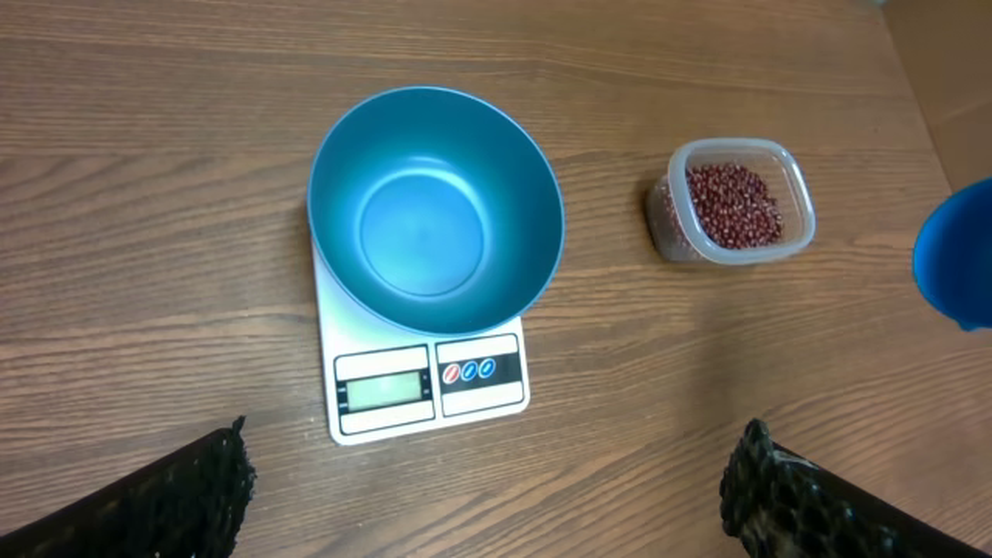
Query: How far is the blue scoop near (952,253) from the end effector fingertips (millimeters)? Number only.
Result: 327
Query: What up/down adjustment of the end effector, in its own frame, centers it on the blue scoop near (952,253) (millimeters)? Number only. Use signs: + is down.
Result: 40
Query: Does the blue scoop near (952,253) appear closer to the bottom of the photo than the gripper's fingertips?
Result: no
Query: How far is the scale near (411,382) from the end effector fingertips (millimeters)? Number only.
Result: 281
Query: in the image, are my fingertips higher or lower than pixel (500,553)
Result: higher
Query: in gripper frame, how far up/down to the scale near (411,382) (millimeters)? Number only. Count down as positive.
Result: 156
